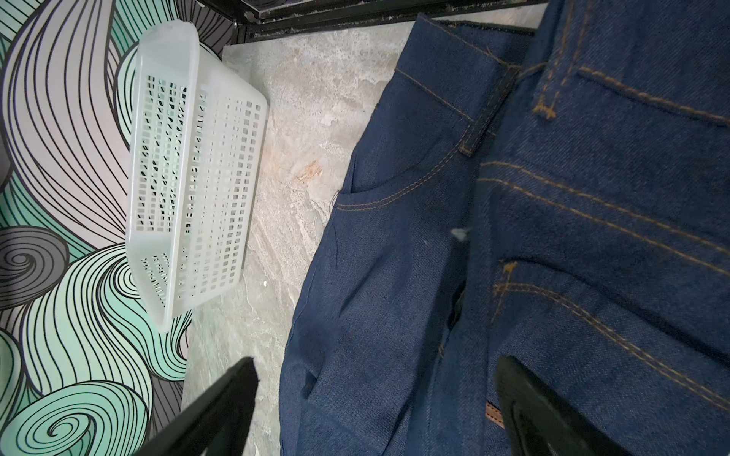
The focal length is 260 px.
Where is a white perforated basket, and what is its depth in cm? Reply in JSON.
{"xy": [199, 110], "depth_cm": 27.4}
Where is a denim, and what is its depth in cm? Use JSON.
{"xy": [386, 276], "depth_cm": 23.5}
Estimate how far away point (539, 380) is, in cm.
7.6
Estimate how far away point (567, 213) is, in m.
0.112
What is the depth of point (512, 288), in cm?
13.3
